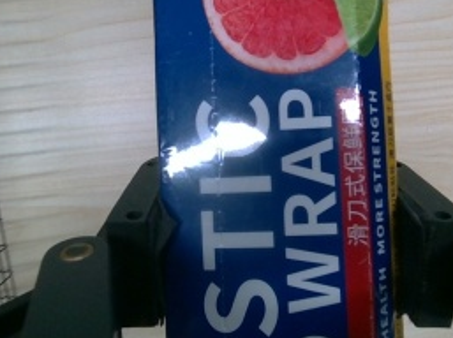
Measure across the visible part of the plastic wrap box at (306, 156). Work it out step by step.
Physical size: about 4.8 cm
Opposite edges: (158, 162), (391, 154)
Size in the image = sqrt((391 - 158)^2 + (162 - 154)^2) = 233 px
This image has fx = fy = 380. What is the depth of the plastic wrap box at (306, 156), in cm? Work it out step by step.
Depth = focal length * physical size / size in the image = 380 * 4.8 / 233 = 7.8 cm
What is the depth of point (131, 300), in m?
0.075
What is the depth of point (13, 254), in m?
0.224
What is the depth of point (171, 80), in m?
0.080
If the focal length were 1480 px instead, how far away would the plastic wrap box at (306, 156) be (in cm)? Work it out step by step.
Depth = focal length * physical size / size in the image = 1480 * 4.8 / 233 = 30.5 cm
